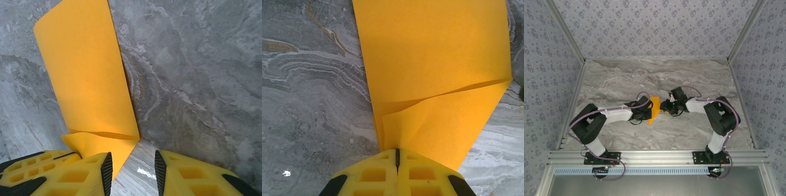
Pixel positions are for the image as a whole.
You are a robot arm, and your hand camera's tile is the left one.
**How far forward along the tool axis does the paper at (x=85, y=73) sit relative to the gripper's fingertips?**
1.8 inches from the fingertips.

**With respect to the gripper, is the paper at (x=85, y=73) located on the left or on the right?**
I'm going with left.

